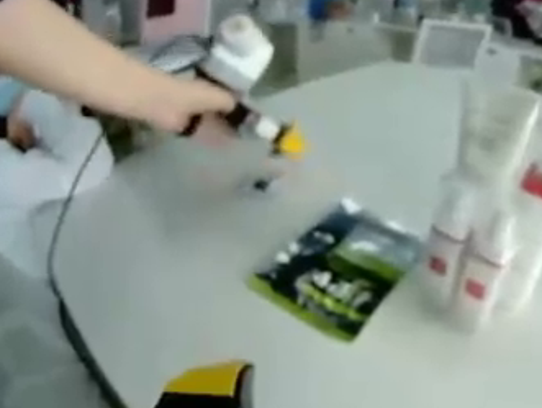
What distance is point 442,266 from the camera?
229 millimetres

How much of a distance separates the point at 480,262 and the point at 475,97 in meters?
0.116

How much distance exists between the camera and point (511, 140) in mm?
185

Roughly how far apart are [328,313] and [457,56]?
6.108 ft

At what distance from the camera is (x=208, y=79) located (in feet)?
1.206

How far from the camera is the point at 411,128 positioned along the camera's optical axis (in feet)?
1.918

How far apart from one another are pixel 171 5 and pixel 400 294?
804mm

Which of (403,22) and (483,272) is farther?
(403,22)

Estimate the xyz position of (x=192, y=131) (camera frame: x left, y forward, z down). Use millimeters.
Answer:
(99, 409, -84)

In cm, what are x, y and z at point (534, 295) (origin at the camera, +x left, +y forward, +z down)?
(-23.3, 24.1, 8.7)

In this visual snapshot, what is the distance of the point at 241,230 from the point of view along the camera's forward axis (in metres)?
0.390

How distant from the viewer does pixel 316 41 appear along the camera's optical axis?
2.681m

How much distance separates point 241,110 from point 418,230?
24.0 cm

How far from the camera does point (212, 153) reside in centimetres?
57.6

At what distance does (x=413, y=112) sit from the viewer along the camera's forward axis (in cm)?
65.9

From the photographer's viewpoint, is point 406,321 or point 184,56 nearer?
point 406,321

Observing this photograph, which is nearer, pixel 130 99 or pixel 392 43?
pixel 130 99
